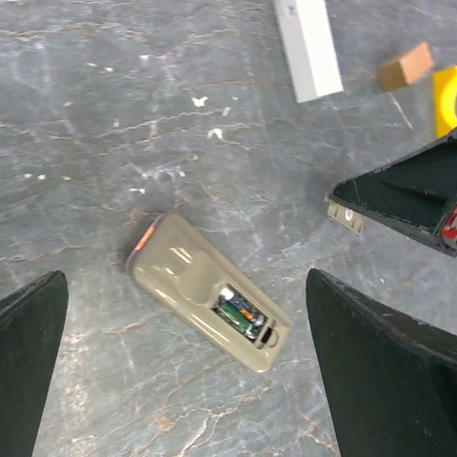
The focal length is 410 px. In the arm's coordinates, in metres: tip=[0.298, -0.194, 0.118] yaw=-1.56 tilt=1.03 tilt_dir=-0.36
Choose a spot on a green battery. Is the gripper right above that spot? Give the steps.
Green battery: pixel (228, 311)
Going straight down, the gripper lands at: (91, 268)
Error right in the image ≈ 0.085 m
Error up in the image ≈ -0.030 m
Image right, in the arm's axes = (cos(yaw), sin(yaw)) = (cos(-1.56), sin(-1.56)) = (0.011, -1.000)
Image up, in the arm's axes = (-sin(yaw), cos(yaw)) = (1.000, 0.011)
Move = error right × image right + error up × image up = 0.085 × (0.011, -1.000) + (-0.030) × (1.000, 0.011) = (-0.029, -0.085) m
Target = tip + move = (0.298, -0.194) + (-0.029, -0.085) = (0.269, -0.279) m
Length of the move = √((-0.029)² + (-0.085)²) = 0.090 m
Lined up (within 0.02 m)? 0.090 ≥ 0.02, so no
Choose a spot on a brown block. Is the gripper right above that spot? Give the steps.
Brown block: pixel (407, 66)
Going straight down, the gripper lands at: (91, 268)
Error right in the image ≈ 0.279 m
Error up in the image ≈ 0.173 m
Image right, in the arm's axes = (cos(yaw), sin(yaw)) = (cos(-1.56), sin(-1.56)) = (0.011, -1.000)
Image up, in the arm's axes = (-sin(yaw), cos(yaw)) = (1.000, 0.011)
Move = error right × image right + error up × image up = 0.279 × (0.011, -1.000) + 0.173 × (1.000, 0.011) = (0.176, -0.277) m
Target = tip + move = (0.298, -0.194) + (0.176, -0.277) = (0.474, -0.471) m
Length of the move = √(0.176² + (-0.277)²) = 0.328 m
Lined up (within 0.02 m)? 0.328 ≥ 0.02, so no
